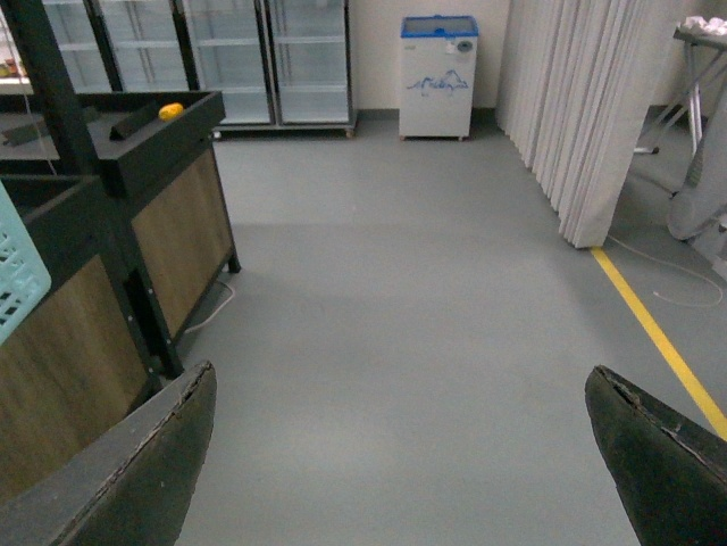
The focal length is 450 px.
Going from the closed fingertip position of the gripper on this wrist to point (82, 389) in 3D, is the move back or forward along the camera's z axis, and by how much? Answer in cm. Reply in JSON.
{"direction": "forward", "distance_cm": 88.2}

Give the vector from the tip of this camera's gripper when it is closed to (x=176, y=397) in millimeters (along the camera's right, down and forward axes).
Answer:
(-43, 0, -17)

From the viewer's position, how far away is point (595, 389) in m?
0.10

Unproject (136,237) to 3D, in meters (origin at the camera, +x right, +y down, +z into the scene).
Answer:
(-0.578, -0.105, 1.145)

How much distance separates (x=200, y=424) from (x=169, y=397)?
0.01 metres

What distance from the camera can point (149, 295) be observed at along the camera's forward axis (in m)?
1.19

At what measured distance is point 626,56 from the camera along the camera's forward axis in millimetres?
1675

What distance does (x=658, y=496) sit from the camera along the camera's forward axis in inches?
3.12

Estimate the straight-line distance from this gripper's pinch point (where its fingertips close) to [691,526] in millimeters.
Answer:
56

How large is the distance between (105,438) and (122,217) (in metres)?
1.17

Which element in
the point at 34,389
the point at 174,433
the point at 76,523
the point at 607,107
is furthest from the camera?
the point at 607,107

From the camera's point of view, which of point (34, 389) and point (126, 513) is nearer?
point (126, 513)

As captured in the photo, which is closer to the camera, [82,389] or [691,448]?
[691,448]

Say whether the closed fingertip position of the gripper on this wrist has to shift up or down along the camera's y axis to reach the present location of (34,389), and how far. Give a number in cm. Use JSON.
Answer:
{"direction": "down", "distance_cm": 19.0}

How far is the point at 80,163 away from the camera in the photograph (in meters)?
0.97

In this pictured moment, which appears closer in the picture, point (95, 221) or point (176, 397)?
point (176, 397)

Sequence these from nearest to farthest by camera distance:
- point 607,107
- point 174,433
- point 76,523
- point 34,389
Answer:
point 76,523 < point 174,433 < point 34,389 < point 607,107

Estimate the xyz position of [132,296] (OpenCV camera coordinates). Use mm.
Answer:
(-590, 46, 1146)

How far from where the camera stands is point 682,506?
74 mm

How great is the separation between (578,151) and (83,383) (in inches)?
82.41

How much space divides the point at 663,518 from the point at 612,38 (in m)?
2.17

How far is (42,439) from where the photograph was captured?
0.87m

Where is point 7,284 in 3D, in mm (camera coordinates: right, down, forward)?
(-407, 7, 511)

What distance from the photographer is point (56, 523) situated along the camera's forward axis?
2.27 inches

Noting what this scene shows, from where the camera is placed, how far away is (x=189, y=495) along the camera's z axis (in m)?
0.09

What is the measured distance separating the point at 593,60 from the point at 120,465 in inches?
92.71

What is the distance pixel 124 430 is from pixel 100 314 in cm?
112.2
